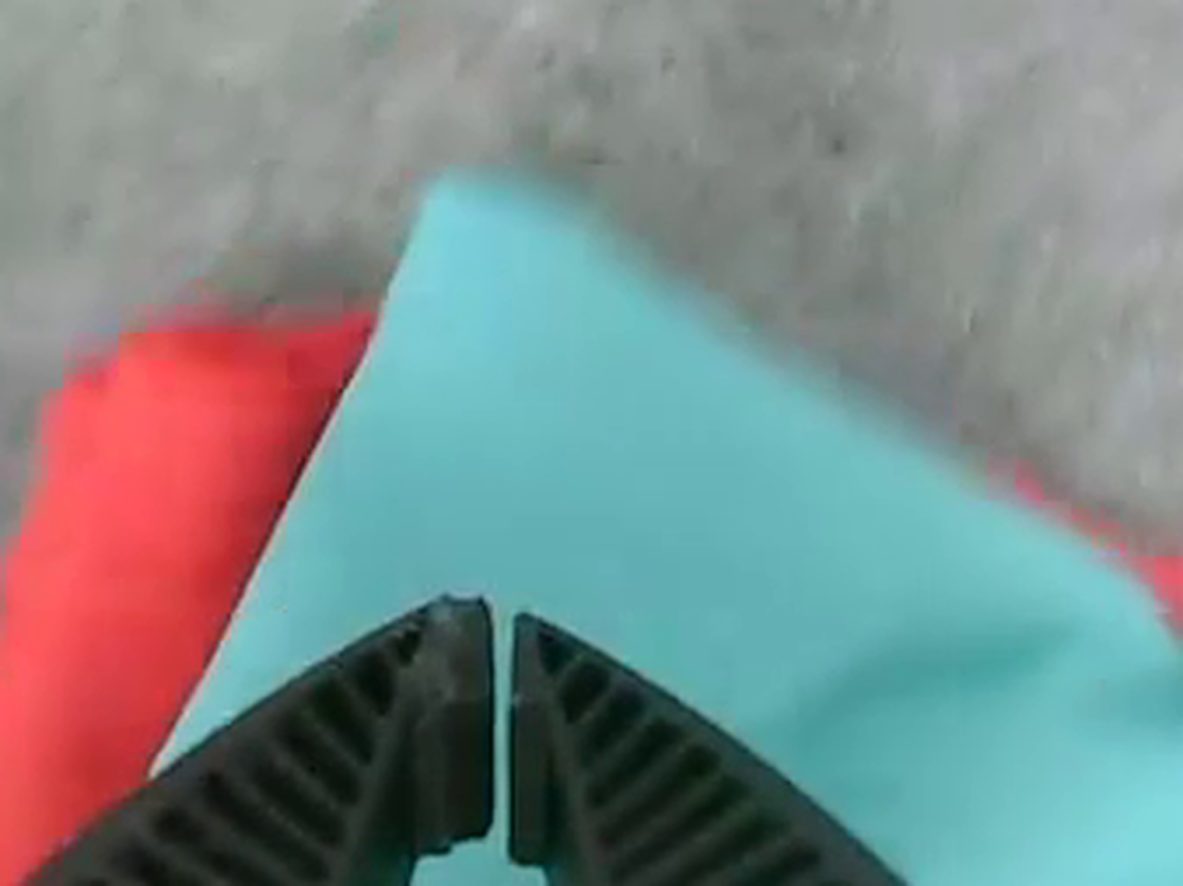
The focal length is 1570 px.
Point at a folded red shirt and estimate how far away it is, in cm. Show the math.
Pixel: (117, 604)
Edge pixels: (3, 588), (194, 682)
Apparent size = sqrt((194 - 3)^2 + (682 - 588)^2) = 213 px
True size: about 2.3 cm
Distance = focal length * true size / apparent size = 1570 * 2.3 / 213 = 17.0 cm
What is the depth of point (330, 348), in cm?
17.0
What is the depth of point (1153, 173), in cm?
24.5
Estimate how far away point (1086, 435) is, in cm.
23.8
